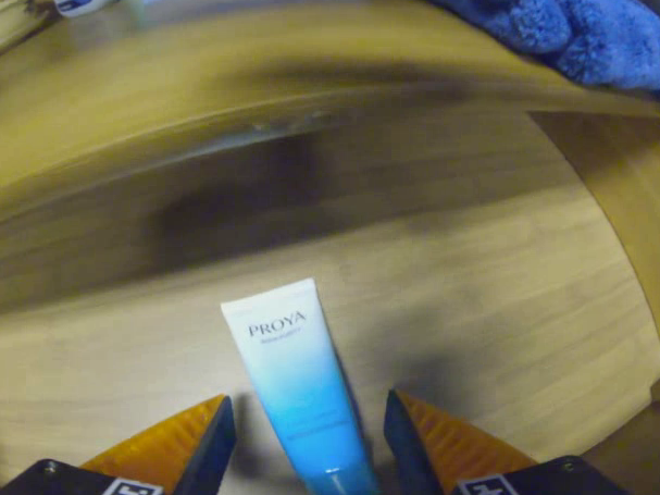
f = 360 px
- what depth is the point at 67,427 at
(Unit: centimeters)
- 13.7 centimeters.
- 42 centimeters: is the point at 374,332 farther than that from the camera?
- No.
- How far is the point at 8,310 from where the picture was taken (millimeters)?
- 167 millimeters.
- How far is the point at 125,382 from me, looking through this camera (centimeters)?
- 15.5 centimeters.
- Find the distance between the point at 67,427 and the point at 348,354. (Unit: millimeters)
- 173 millimeters.
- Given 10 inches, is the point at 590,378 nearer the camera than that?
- Yes.
